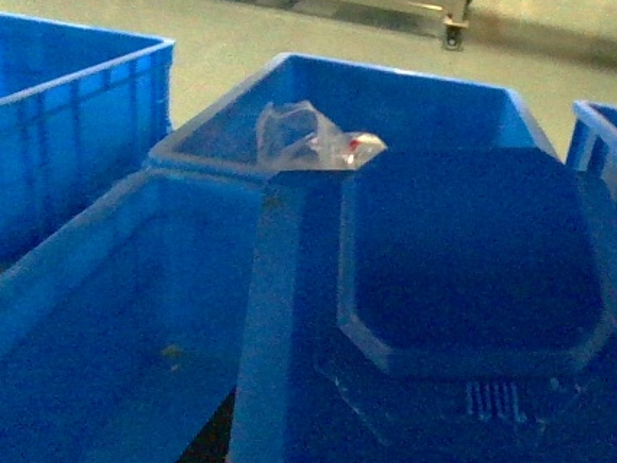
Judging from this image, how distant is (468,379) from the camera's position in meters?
0.060

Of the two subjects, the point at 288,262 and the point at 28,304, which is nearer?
the point at 288,262

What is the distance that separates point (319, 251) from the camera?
0.222 ft

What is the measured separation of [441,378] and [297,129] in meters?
0.631

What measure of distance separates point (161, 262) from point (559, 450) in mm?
427

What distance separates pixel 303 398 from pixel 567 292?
3.1cm

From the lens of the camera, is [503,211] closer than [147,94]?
Yes

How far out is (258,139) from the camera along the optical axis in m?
0.687

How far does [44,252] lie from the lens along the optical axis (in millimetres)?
324

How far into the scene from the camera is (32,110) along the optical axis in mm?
587

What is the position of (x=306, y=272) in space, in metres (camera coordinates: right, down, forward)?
(0.000, 0.005, 0.066)

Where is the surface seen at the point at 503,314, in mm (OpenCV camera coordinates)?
(21, 9, 62)

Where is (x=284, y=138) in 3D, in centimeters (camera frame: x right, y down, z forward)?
(-2.6, -10.6, 67.4)

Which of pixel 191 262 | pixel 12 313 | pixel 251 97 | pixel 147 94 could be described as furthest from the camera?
pixel 147 94

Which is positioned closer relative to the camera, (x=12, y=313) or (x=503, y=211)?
(x=503, y=211)

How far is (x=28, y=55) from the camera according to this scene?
93.4 cm

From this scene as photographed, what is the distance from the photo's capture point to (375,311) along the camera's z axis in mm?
62

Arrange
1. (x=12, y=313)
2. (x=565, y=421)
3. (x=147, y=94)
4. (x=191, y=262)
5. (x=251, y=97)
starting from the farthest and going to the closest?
1. (x=147, y=94)
2. (x=251, y=97)
3. (x=191, y=262)
4. (x=12, y=313)
5. (x=565, y=421)

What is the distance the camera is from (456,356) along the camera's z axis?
0.196ft

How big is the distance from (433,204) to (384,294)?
0.013 meters

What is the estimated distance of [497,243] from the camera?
0.215ft

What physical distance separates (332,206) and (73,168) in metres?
0.658
